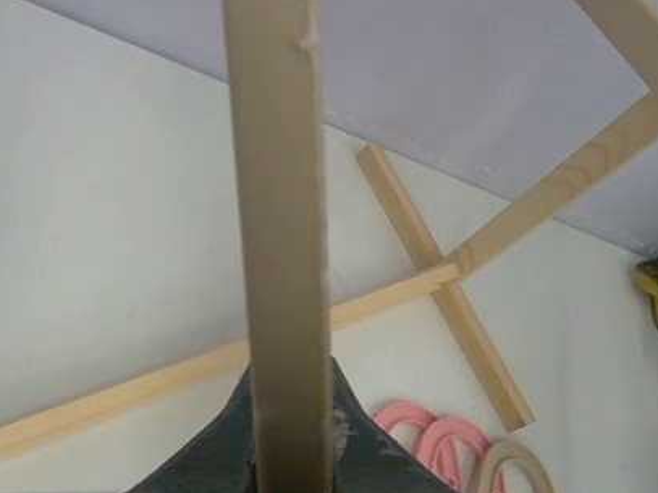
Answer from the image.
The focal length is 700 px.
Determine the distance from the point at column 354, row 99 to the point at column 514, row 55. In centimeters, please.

Estimated: 13.7 centimeters.

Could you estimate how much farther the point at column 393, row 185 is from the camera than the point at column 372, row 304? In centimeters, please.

It's 8.6 centimeters deeper.

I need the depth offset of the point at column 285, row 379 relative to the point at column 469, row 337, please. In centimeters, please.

Looks like -50.1 centimeters.

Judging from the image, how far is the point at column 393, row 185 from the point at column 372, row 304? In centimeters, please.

13.1 centimeters or so.

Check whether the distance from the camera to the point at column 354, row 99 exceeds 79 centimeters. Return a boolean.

False

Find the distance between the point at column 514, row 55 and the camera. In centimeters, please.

I'd say 55.4 centimeters.

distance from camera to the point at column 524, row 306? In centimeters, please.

Maybe 63.1 centimeters.

